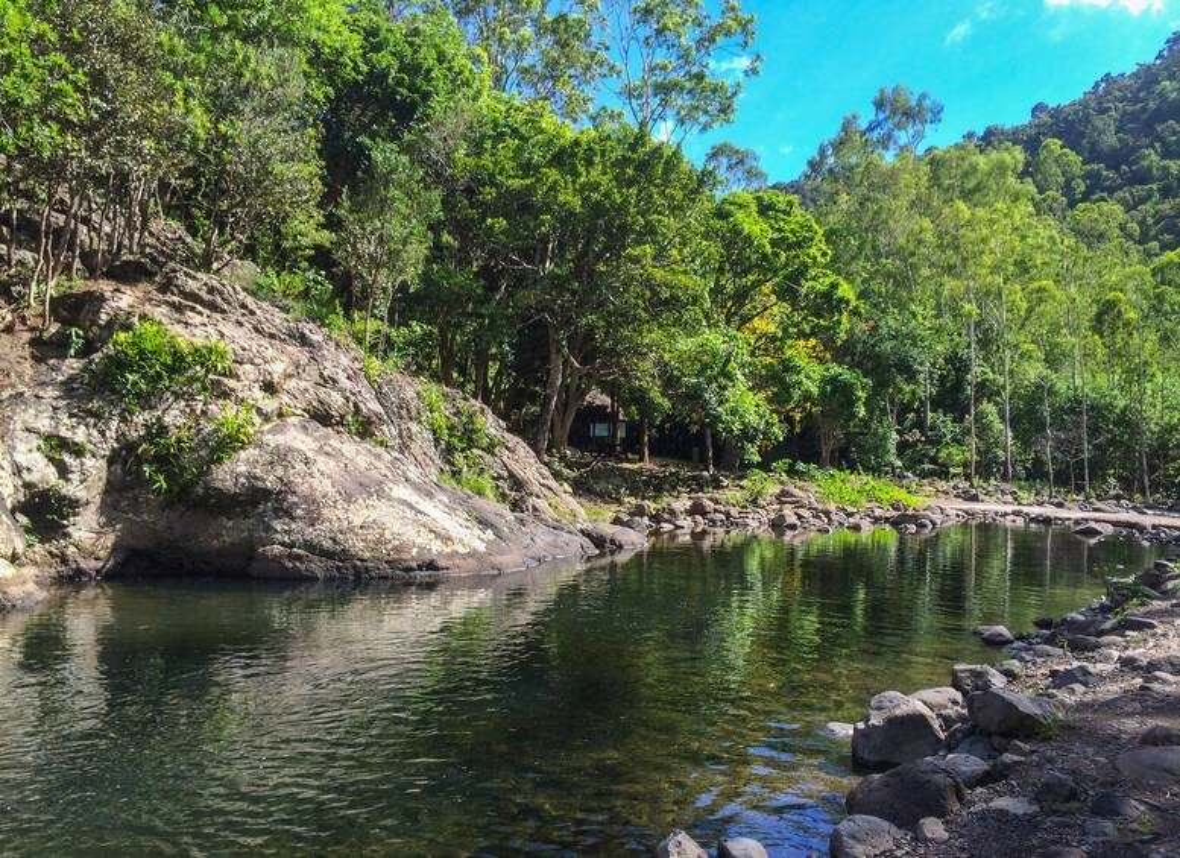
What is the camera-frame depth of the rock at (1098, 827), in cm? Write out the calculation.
Opposite edges: (1082, 828), (1118, 831)
Actual size across the view: about 26.3 cm
Size in pixels = sqrt((1118 - 1082)^2 + (831 - 828)^2) = 36 px
Focal length: about 880 px
Depth = focal length * actual size / size in pixels = 880 * 26.3 / 36 = 642.9 cm
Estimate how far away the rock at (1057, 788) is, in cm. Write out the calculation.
Opposite edges: (1035, 792), (1080, 792)
Actual size across the view: about 36.7 cm
Size in pixels = 1080 - 1035 = 45 px
Depth = focal length * actual size / size in pixels = 880 * 36.7 / 45 = 717.7 cm
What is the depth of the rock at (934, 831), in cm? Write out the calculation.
Opposite edges: (913, 832), (948, 832)
Actual size across the view: about 27.7 cm
Size in pixels = 948 - 913 = 35 px
Depth = focal length * actual size / size in pixels = 880 * 27.7 / 35 = 696.5 cm
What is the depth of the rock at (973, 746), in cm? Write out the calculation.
Opposite edges: (958, 745), (992, 754)
Actual size across the view: about 36.1 cm
Size in pixels = sqrt((992 - 958)^2 + (754 - 745)^2) = 35 px
Depth = focal length * actual size / size in pixels = 880 * 36.1 / 35 = 907.7 cm
